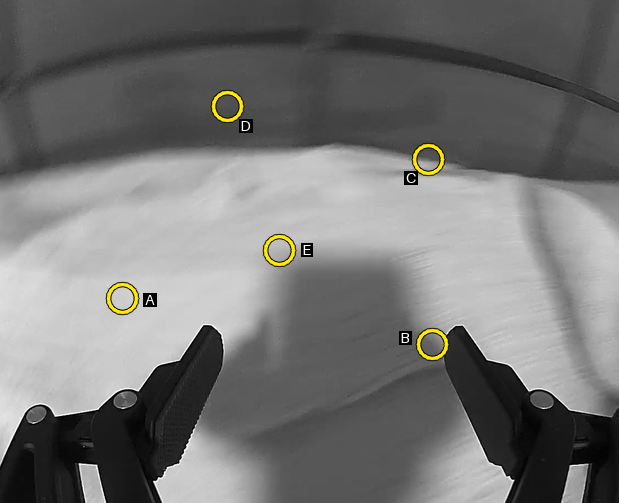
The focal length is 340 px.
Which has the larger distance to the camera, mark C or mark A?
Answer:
mark C
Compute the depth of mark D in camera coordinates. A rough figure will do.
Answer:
about 333 millimetres
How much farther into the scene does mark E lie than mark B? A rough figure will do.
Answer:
about 48 millimetres
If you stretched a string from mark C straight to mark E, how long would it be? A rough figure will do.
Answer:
about 261 millimetres
